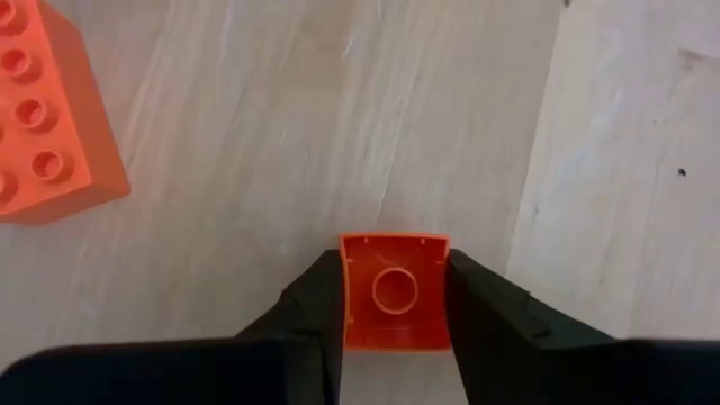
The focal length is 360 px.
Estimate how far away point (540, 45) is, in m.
0.138
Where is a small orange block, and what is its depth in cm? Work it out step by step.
Pixel: (394, 262)
Edges: (394, 234), (396, 349)
Apparent span = √((396 - 394)² + (349 - 234)²) = 115 px
Actual span ≈ 3.3 cm
Distance = focal length × actual span / apparent span = 360 × 3.3 / 115 = 10.3 cm
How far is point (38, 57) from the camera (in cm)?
10.8
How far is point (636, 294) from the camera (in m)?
0.128
